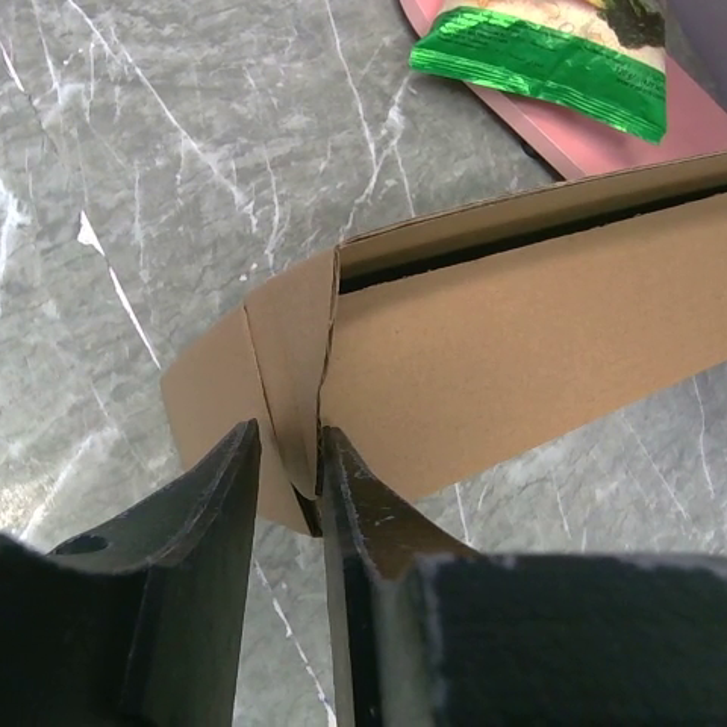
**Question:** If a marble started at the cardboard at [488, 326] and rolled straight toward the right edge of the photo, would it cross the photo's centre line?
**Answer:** no

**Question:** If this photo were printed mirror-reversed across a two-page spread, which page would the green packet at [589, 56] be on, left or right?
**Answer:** left

